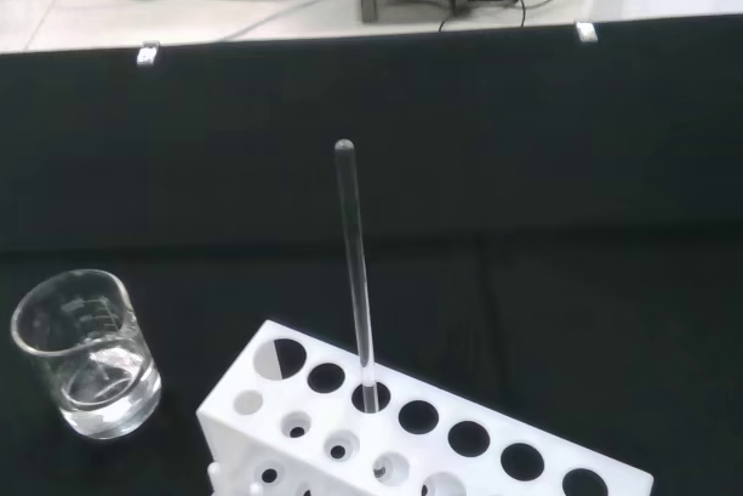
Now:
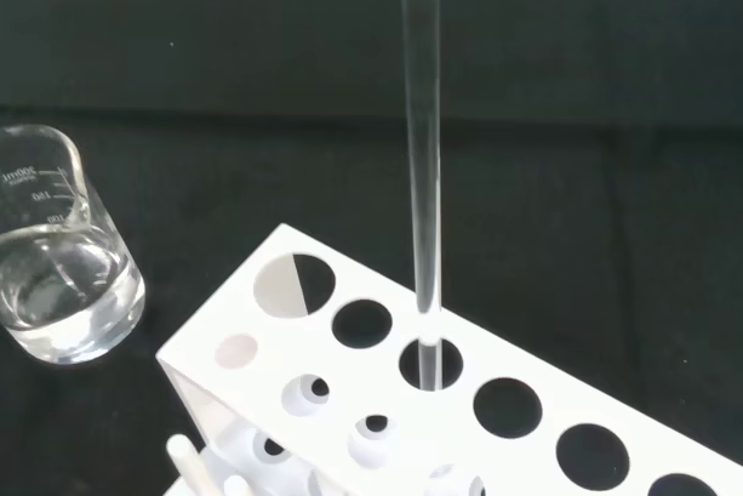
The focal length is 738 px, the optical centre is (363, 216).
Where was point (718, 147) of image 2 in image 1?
[551, 242]
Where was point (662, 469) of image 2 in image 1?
[509, 441]
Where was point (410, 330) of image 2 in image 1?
[356, 379]
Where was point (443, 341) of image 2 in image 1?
[377, 383]
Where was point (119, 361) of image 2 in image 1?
[148, 433]
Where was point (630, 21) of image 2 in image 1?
[488, 155]
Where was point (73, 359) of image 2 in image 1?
[113, 433]
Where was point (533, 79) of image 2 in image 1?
[424, 202]
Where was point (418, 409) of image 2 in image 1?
[366, 424]
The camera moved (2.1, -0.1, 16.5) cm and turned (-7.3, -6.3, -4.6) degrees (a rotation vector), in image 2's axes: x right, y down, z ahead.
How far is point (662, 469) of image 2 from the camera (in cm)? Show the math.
Same point in image 1: (509, 441)
Lens distortion: small
Without the rotation = (509, 441) rotated by (7.3, 6.3, 4.6) degrees = (575, 360)
Parallax in y = 360 - 469 = -109 px
Pixels from centre = 360 - 216 = 144 px
Depth = (focal length · move down - pixels from centre · move ahead) / parallax = (738 · (-0.1) - 144 · 16.5) / (-109) = (-73.8 - 2376) / (-109) = -2449.8 / (-109) = 22.5 cm
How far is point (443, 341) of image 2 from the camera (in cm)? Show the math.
Same point in image 1: (377, 383)
Lens distortion: small
Without the rotation = (377, 383) rotated by (7.3, 6.3, 4.6) degrees = (448, 291)
Parallax in y = 291 - 341 = -50 px
Pixels from centre = 291 - 216 = 75 px
Depth = (focal length · move down - pixels from centre · move ahead) / parallax = (738 · (-0.1) - 75 · 16.5) / (-50) = (-73.8 - 1237.5) / (-50) = -1311.3 / (-50) = 26.2 cm
